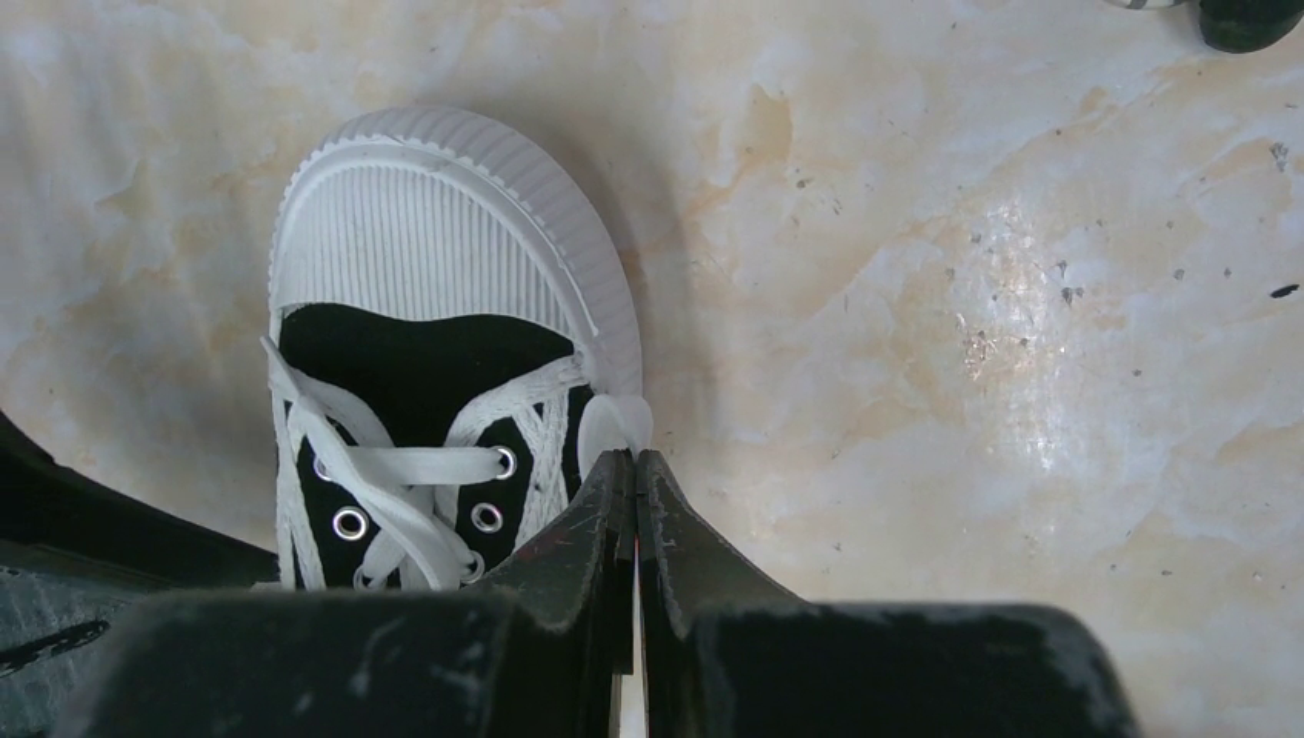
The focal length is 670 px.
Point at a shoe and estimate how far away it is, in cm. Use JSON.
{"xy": [454, 352], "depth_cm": 15.9}
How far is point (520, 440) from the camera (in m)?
0.16
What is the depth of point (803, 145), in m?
0.17
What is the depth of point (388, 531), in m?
0.15
